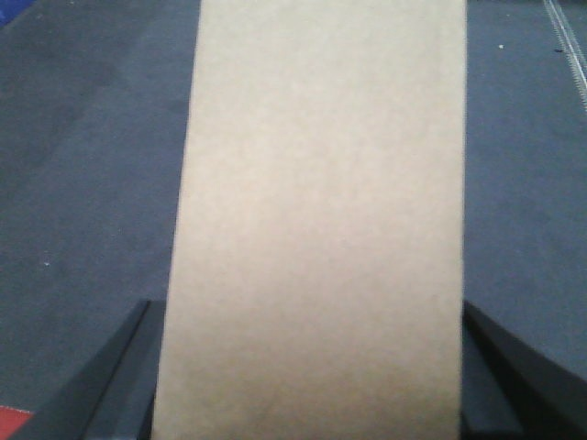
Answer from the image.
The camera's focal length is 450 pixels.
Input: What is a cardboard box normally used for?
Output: Packing and carrying things
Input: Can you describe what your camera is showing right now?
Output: A plain tan, elongated object is close to the camera in front of a dark grey, flat surface, with blurry dark gripper parts on both sides at the bottom.
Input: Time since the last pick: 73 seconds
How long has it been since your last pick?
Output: 73 seconds
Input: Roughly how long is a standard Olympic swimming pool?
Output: An Olympic swimming pool is 50 metres long.
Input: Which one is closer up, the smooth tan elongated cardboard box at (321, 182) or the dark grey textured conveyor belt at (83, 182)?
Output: The smooth tan elongated cardboard box sits closer.
